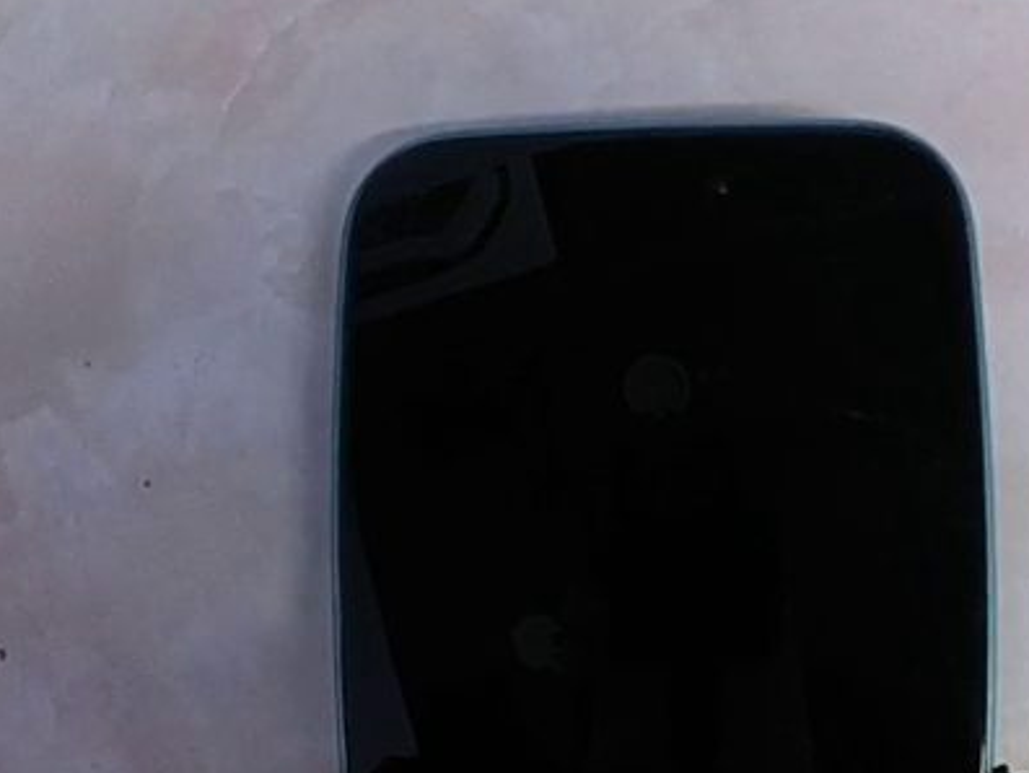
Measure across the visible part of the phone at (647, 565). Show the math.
True size ~ 7.0 cm
Edges: (340, 565), (988, 565)
Apparent size = 988 - 340 = 648 px
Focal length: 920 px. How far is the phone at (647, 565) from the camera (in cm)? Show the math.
Depth = focal length * true size / apparent size = 920 * 7.0 / 648 = 9.9 cm
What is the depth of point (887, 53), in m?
0.12
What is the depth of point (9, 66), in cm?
11.3
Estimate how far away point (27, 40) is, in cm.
11.3
